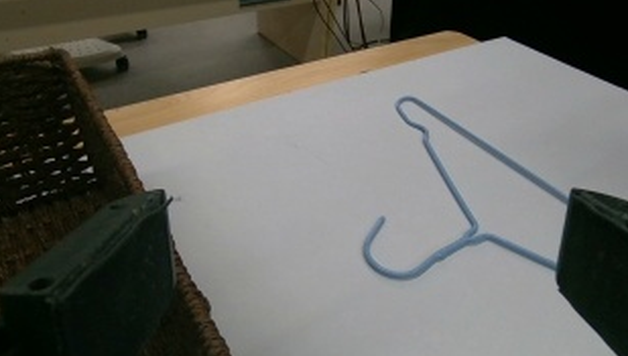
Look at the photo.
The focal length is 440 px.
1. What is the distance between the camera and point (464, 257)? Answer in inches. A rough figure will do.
Looks like 13 inches.
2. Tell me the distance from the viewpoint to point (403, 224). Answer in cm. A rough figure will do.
Somewhere near 35 centimeters.
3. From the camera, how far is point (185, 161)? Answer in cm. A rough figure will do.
Its depth is about 40 centimeters.
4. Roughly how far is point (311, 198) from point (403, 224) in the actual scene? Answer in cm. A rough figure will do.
It comes to 8 centimeters.
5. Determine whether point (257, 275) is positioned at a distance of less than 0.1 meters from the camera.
No
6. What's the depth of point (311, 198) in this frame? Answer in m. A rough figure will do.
I'd say 0.37 meters.
